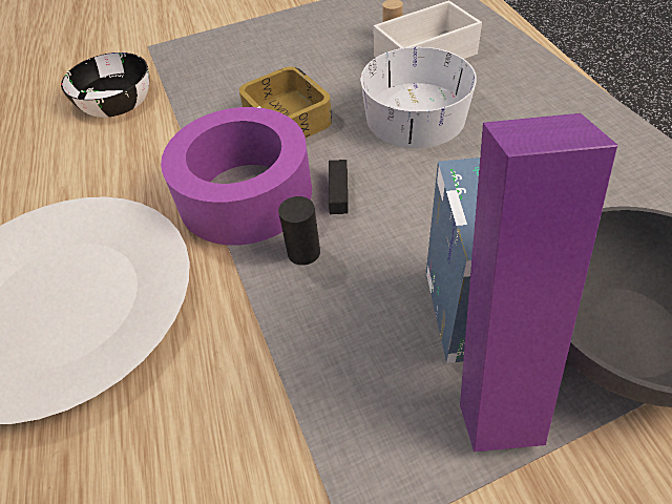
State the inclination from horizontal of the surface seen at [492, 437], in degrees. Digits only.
75

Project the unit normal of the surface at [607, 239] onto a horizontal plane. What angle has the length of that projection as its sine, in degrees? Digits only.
62

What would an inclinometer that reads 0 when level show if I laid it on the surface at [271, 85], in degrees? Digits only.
90

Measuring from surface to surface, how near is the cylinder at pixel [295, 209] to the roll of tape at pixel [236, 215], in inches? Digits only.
0.6

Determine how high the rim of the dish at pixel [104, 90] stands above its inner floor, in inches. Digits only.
0.8

